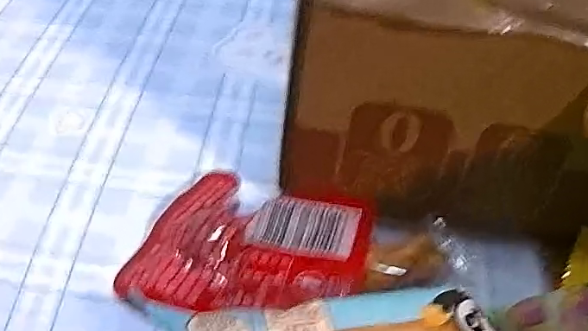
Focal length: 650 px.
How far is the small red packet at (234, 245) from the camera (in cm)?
22.4
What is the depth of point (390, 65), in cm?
19.7
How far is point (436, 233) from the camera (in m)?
0.240
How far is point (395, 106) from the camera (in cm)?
20.9
